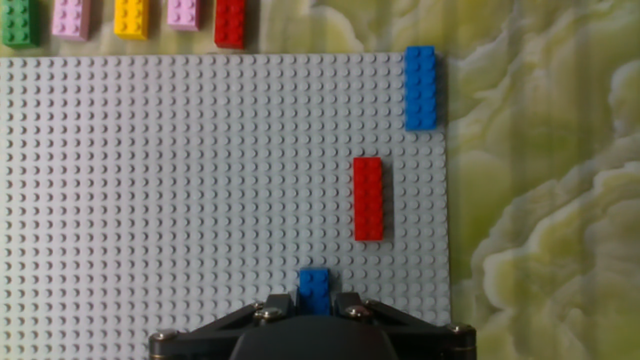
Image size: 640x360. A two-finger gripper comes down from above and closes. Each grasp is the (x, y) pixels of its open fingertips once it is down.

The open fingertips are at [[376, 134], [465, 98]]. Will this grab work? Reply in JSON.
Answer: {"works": true}

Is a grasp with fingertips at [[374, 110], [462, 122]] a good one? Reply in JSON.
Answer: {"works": true}

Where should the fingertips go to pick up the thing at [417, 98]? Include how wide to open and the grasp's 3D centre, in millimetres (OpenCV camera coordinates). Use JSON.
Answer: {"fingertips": [[385, 91], [450, 91]], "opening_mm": 38, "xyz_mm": [56, -50, 266]}

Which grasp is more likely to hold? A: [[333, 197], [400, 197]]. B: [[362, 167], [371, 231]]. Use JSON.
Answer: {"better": "A", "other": "too_narrow"}

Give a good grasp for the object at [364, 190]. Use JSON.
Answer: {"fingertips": [[335, 199], [399, 198]]}

